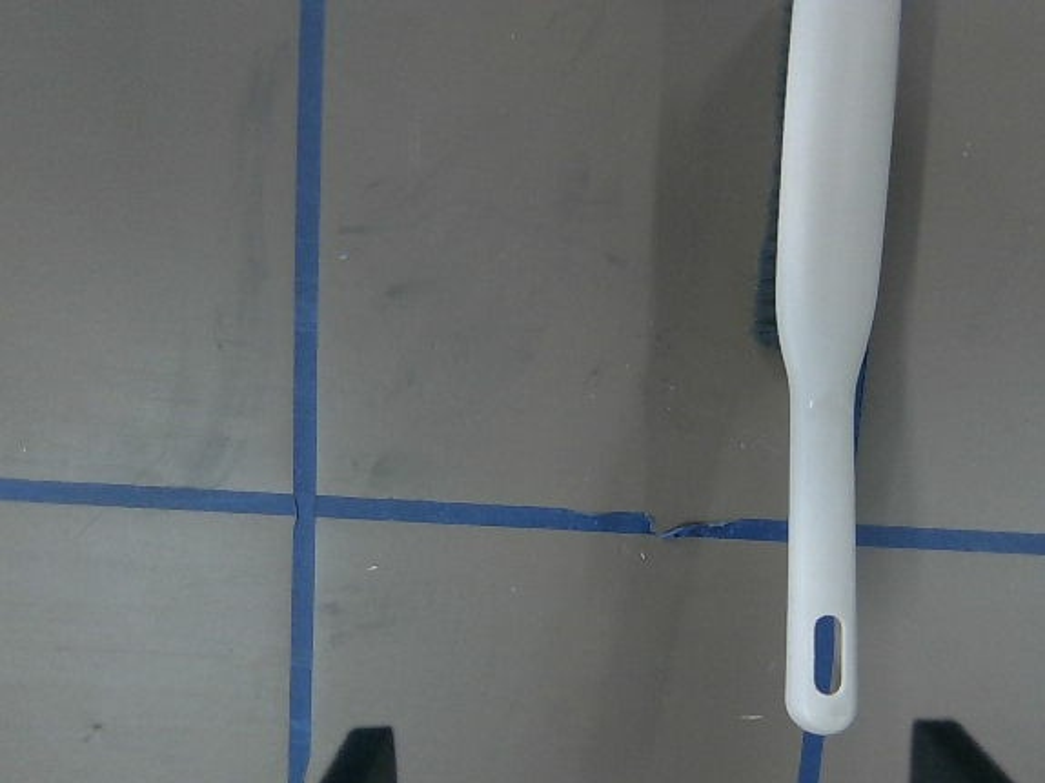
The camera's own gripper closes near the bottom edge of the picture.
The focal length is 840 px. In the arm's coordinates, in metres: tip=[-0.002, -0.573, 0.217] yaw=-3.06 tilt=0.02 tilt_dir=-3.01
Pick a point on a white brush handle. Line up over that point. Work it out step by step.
White brush handle: at (843, 40)
Going straight down, the gripper lands at: (604, 522)
Offset right in the image ≈ 0.086 m
Offset up in the image ≈ 0.184 m
Image right, in the arm's axes = (cos(yaw), sin(yaw)) = (cos(-3.06), sin(-3.06)) = (-0.997, -0.082)
Image up, in the arm's axes = (-sin(yaw), cos(yaw)) = (0.082, -0.997)
Move = offset right × image right + offset up × image up = 0.086 × (-0.997, -0.082) + 0.184 × (0.082, -0.997) = (-0.071, -0.191) m
Target = tip + move = (-0.002, -0.573) + (-0.071, -0.191) = (-0.073, -0.764) m
Length of the move = √((-0.071)² + (-0.191)²) = 0.204 m
Lined up already (within 0.02 m)? 0.204 ≥ 0.02, so no
